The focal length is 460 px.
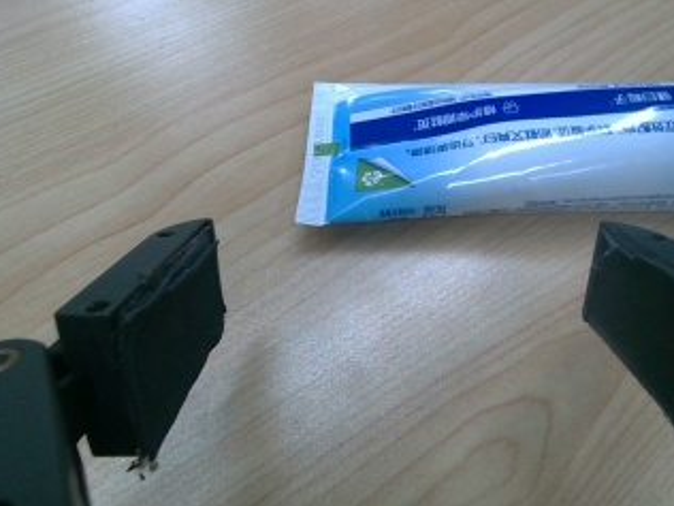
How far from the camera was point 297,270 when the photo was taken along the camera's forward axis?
136mm

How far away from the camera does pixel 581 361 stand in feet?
0.390

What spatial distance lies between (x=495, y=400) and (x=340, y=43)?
14.4 cm

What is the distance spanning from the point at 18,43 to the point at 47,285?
11.2 cm

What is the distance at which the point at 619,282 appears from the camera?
84mm

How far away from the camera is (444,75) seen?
173 millimetres

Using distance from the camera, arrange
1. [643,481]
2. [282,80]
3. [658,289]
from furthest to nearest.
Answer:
[282,80]
[643,481]
[658,289]

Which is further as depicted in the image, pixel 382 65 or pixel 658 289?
pixel 382 65

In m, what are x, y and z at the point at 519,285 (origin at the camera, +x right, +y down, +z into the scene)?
(0.053, 0.009, 0.131)

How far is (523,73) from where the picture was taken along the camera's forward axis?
0.568 feet

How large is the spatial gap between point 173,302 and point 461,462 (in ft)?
0.252

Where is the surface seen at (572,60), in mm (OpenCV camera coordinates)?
(94, -77, 176)

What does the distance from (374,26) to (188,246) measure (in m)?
0.142

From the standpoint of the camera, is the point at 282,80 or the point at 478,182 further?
the point at 282,80

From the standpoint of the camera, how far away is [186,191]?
0.151 metres

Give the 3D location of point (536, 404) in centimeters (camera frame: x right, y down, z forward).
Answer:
(5.1, 3.9, 11.4)

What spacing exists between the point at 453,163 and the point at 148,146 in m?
0.101

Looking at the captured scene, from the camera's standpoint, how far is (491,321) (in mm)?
126

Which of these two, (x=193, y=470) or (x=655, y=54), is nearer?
(x=193, y=470)

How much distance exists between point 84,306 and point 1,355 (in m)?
0.013

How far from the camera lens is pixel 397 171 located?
0.132 m

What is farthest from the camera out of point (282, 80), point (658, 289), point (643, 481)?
point (282, 80)

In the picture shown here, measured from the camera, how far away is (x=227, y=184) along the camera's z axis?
151 millimetres
